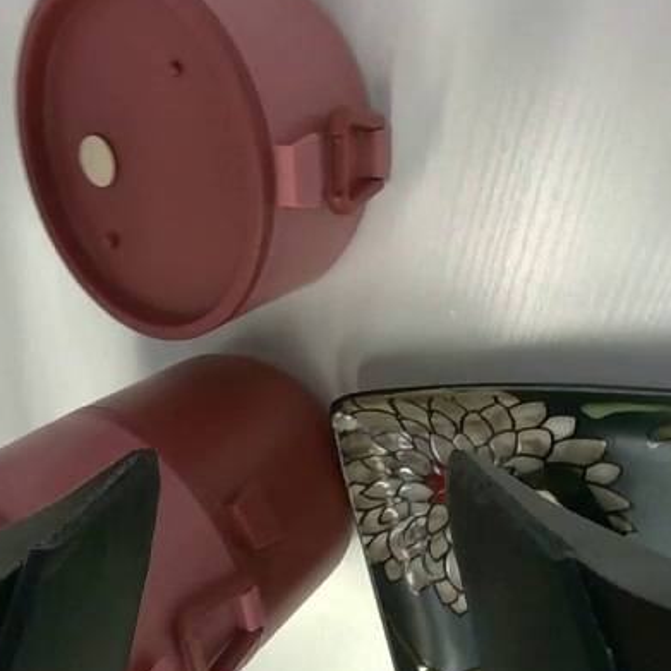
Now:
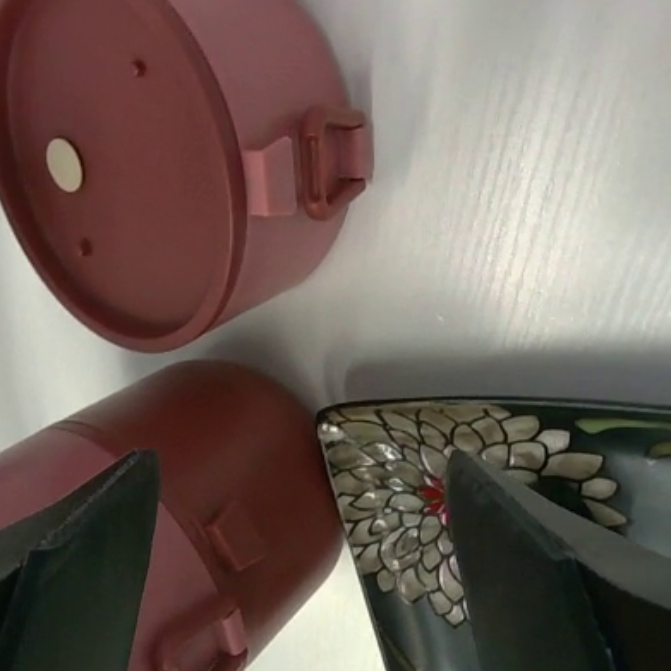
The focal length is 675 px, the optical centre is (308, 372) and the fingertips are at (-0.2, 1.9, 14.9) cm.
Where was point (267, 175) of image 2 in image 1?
[296, 168]
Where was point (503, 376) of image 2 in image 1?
[511, 366]
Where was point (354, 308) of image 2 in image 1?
[368, 303]
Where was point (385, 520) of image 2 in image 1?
[395, 509]
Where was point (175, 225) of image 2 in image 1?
[204, 217]
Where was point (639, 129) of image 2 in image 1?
[642, 132]
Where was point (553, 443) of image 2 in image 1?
[559, 430]
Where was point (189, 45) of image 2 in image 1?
[227, 46]
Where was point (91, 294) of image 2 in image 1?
[117, 285]
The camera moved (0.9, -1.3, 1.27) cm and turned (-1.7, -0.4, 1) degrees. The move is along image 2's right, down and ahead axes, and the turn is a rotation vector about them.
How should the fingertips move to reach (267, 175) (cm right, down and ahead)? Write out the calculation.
Same point in image 1: (296, 168)
Lens distortion: small
Without the rotation = (296, 168) rotated by (1.7, 0.4, -1) degrees = (297, 146)
Shift in x = 297 − 267 = 30 px
Pixels from centre = 297 − 308 = -11 px
Depth = (focal length × move right − pixels from centre × move ahead) / shift = (675 × 0.9 − (-11) × 1.27) / 30 = (607.5 − (-13.97)) / 30 = 621.47 / 30 = 20.7 cm
Right of the camera = (x − centre x) × depth / focal length = (267 − 308) × 20.7 / 675 = -1.3 cm
Down from the camera = (y − centre y) × depth / focal length = (175 − 372) × 20.7 / 675 = -6.0 cm
From the fingertips = (right, down, depth) − fingertips = (-1.3, -6.0, 20.7) − (-0.2, 1.9, 14.9) = (-1.1, -7.9, 5.8) cm
Would closing now pinch that exact spot? no
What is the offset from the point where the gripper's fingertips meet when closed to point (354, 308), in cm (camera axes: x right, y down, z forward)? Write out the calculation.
Same point in image 1: (368, 303)
Lens distortion: small
Without the rotation = (368, 303) rotated by (1.7, 0.4, -1) degrees = (372, 282)
Shift in y = 282 − 308 = -26 px
Pixels from centre = 282 − 372 = -90 px
Depth = (focal length × move down − pixels from centre × move ahead) / shift = (675 × (-1.3) − (-90) × 1.27) / (-26) = (-877.5 − (-114.3)) / (-26) = -763.2 / (-26) = 29.4 cm
Right of the camera = (x − centre x) × depth / focal length = (354 − 308) × 29.4 / 675 = 2.0 cm
Down from the camera = (y − centre y) × depth / focal length = (308 − 372) × 29.4 / 675 = -2.8 cm
From the fingertips = (right, down, depth) − fingertips = (2.0, -2.8, 29.4) − (-0.2, 1.9, 14.9) = (2.2, -4.7, 14.5) cm
Would closing now pinch that exact spot? no
